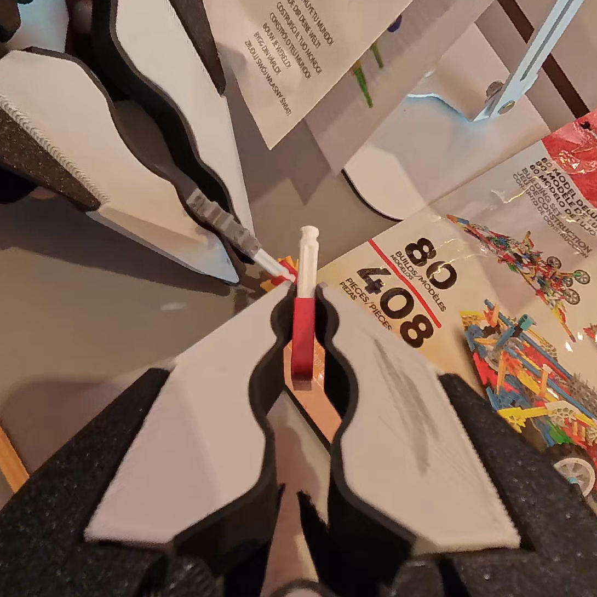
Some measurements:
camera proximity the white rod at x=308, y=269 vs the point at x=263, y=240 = white rod at x=308, y=269
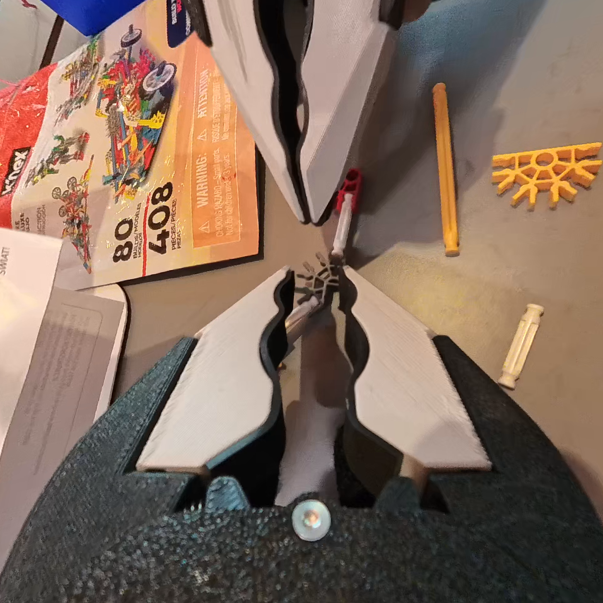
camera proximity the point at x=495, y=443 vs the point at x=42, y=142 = point at x=495, y=443
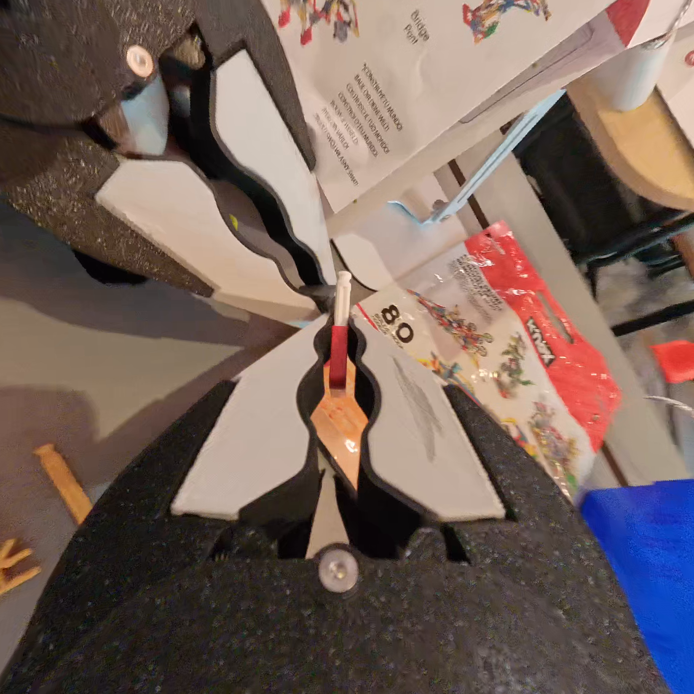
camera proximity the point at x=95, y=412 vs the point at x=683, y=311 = point at x=95, y=412
